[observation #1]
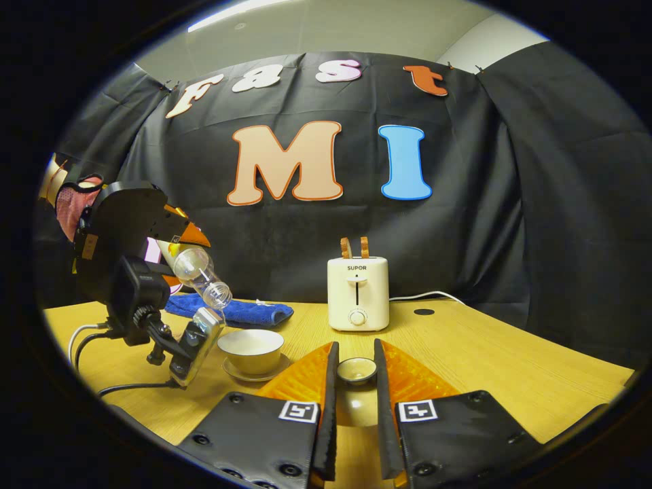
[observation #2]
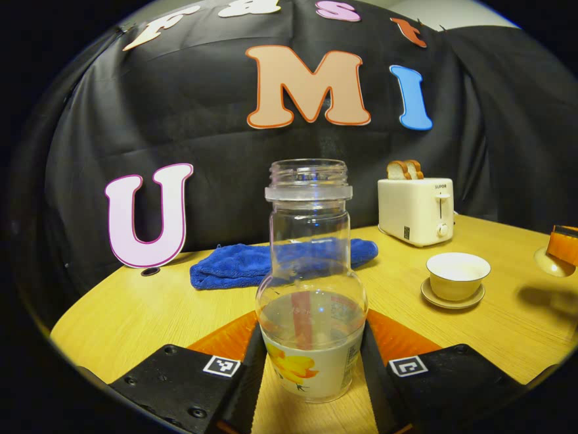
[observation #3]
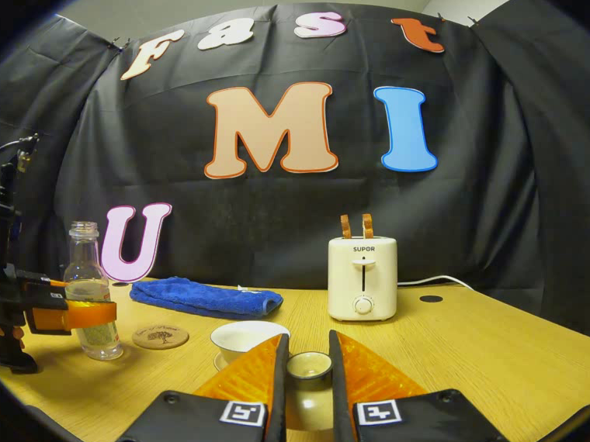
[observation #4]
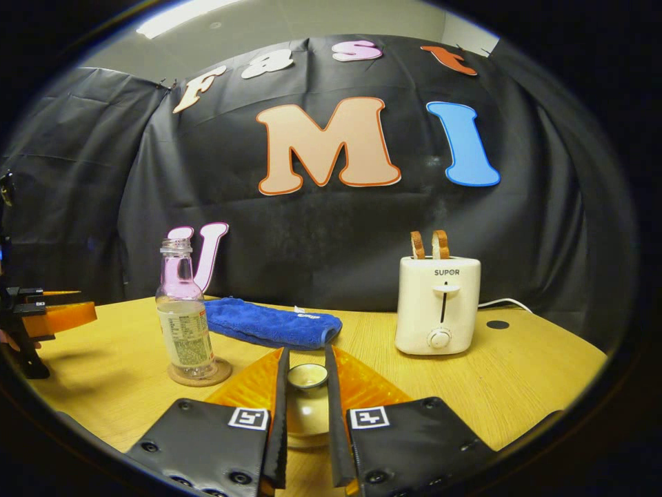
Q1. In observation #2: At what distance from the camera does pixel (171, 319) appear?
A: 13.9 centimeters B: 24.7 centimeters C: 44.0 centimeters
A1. B

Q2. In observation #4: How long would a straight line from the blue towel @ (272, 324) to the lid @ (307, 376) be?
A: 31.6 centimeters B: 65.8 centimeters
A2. A

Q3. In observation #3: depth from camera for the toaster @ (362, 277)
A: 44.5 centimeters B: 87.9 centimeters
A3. A

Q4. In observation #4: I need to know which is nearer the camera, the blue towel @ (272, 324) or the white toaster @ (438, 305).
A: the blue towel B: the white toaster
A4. B

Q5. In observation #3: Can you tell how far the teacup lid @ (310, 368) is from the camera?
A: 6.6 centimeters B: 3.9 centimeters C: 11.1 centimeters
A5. C

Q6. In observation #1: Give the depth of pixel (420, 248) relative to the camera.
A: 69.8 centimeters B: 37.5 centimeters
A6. A

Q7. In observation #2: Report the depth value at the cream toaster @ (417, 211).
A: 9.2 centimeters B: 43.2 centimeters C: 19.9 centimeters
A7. B

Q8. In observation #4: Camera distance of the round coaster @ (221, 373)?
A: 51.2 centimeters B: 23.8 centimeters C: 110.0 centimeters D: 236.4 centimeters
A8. B

